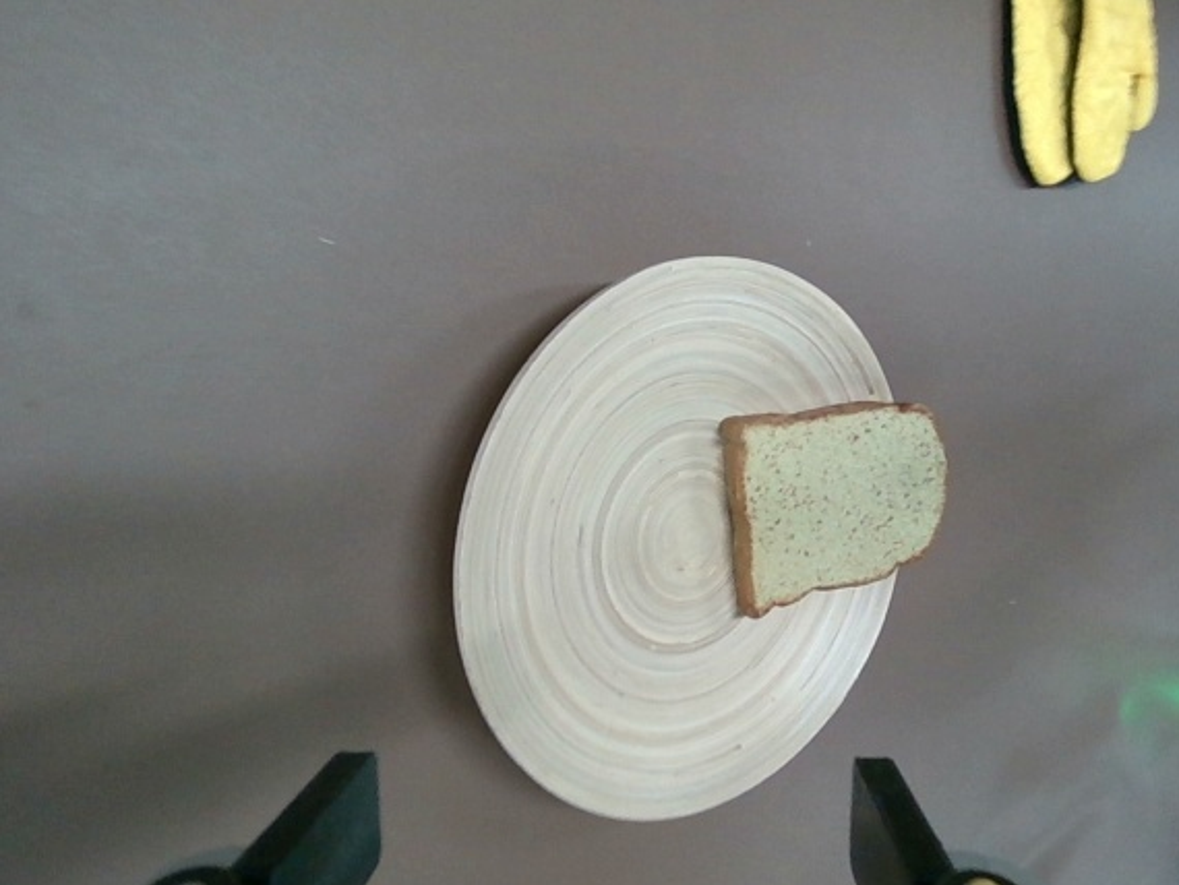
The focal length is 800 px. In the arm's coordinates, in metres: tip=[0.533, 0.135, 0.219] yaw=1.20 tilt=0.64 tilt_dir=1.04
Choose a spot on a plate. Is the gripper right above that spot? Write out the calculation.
Plate: pixel (646, 704)
Going straight down, the gripper lands at: (337, 545)
Gap right in the image ≈ 0.145 m
Gap up in the image ≈ -0.111 m
Image right, in the arm's axes = (cos(yaw), sin(yaw)) = (cos(1.20), sin(1.20)) = (0.362, 0.932)
Image up, in the arm's axes = (-sin(yaw), cos(yaw)) = (-0.932, 0.362)
Move = gap right × image right + gap up × image up = 0.145 × (0.362, 0.932) + (-0.111) × (-0.932, 0.362) = (0.156, 0.095) m
Target = tip + move = (0.533, 0.135) + (0.156, 0.095) = (0.689, 0.230) m
Distance to move = √(0.156² + 0.095²) = 0.183 m
Lined up (within 0.02 m)? 0.183 ≥ 0.02, so no
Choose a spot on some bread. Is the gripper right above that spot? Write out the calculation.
Bread: pixel (838, 486)
Going straight down, the gripper lands at: (337, 545)
Gap right in the image ≈ 0.266 m
Gap up in the image ≈ -0.004 m
Image right, in the arm's axes = (cos(yaw), sin(yaw)) = (cos(1.20), sin(1.20)) = (0.362, 0.932)
Image up, in the arm's axes = (-sin(yaw), cos(yaw)) = (-0.932, 0.362)
Move = gap right × image right + gap up × image up = 0.266 × (0.362, 0.932) + (-0.004) × (-0.932, 0.362) = (0.100, 0.246) m
Target = tip + move = (0.533, 0.135) + (0.100, 0.246) = (0.633, 0.381) m
Distance to move = √(0.100² + 0.246²) = 0.266 m
Lined up (within 0.02 m)? 0.266 ≥ 0.02, so no
